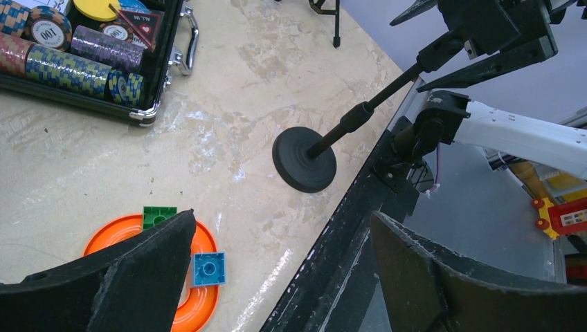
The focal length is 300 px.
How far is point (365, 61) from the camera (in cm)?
69.1
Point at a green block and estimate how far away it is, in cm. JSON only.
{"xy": [156, 214], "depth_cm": 30.2}
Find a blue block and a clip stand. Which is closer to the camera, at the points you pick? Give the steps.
Blue block: at (208, 266), depth ≈ 30.4 cm
Clip stand: at (304, 159), depth ≈ 44.9 cm
Comparison: 30.4 < 44.9
Closer: blue block
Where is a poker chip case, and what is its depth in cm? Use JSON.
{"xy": [167, 58], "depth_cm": 37.5}
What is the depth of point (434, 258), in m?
0.085
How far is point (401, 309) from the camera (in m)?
0.104
